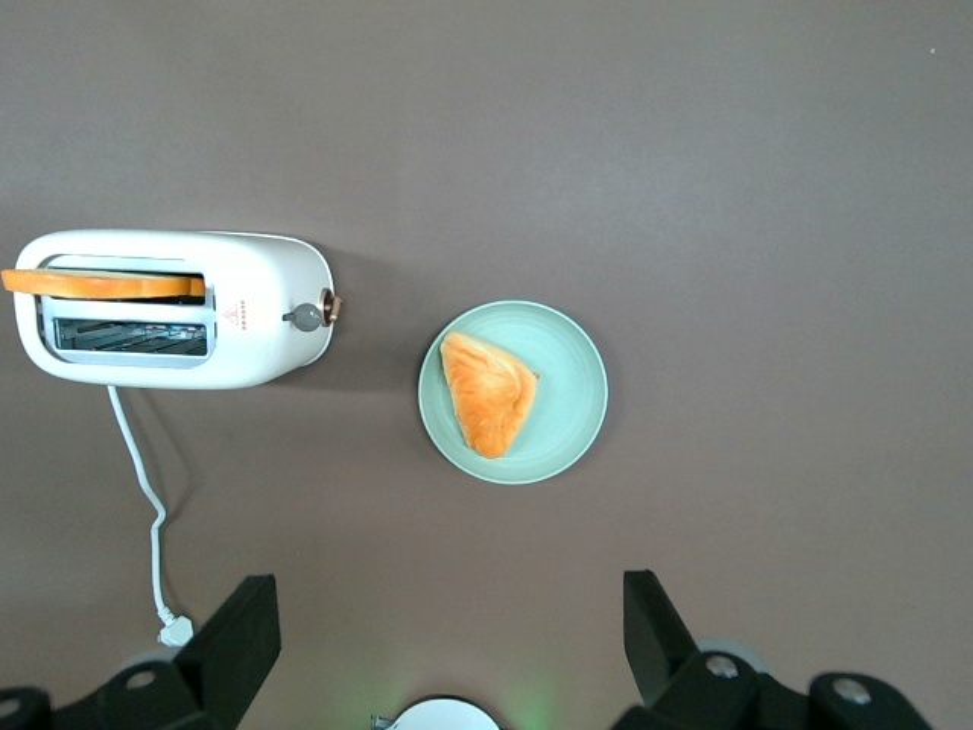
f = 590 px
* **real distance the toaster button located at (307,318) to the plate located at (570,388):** 11.2 inches
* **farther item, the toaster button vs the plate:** the plate
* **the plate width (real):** 7.9 inches
